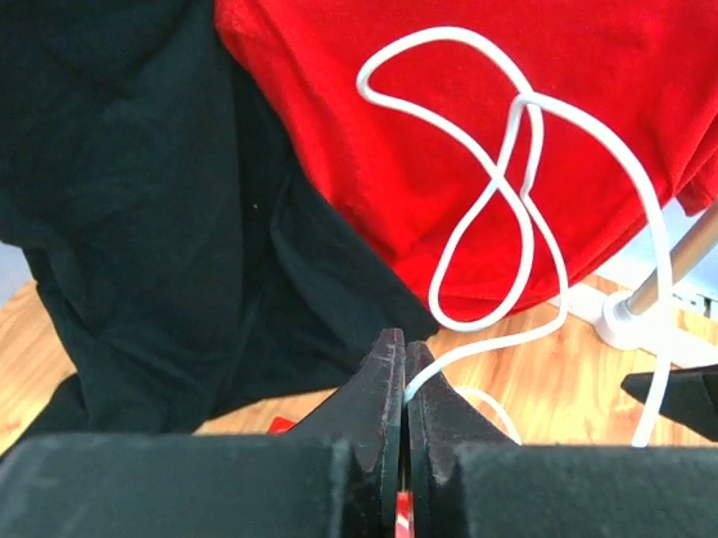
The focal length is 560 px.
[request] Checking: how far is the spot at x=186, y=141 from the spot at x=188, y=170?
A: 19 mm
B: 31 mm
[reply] A
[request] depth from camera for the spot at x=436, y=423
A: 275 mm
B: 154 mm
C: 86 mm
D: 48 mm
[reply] C
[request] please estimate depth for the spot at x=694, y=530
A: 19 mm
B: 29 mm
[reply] B
